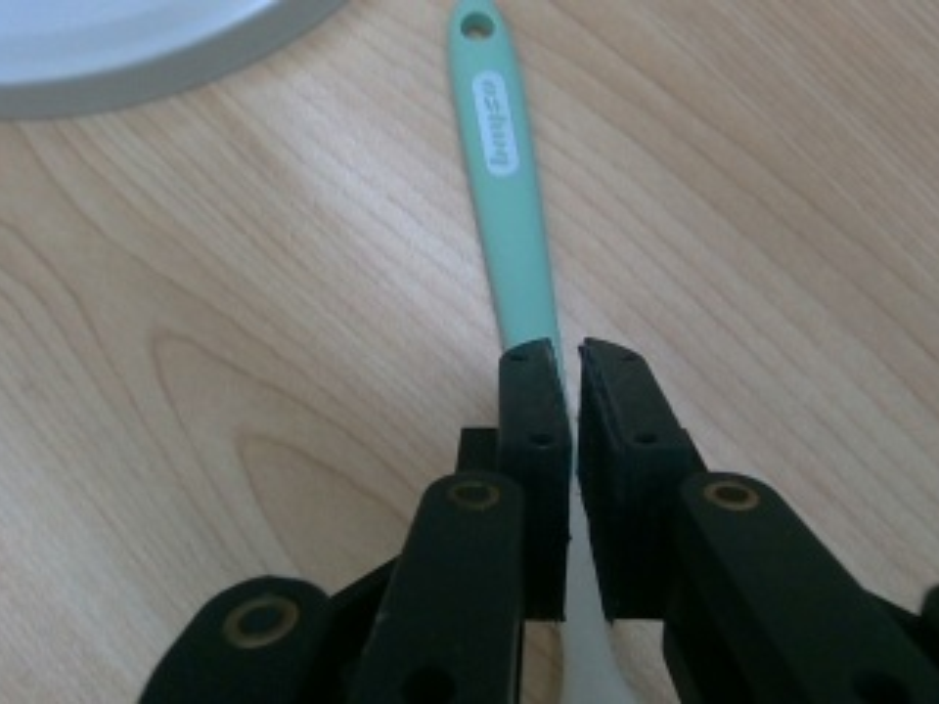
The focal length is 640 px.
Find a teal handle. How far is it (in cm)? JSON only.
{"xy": [494, 124], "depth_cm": 13.9}
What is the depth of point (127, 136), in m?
0.140
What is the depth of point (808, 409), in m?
0.136
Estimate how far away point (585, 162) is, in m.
0.144
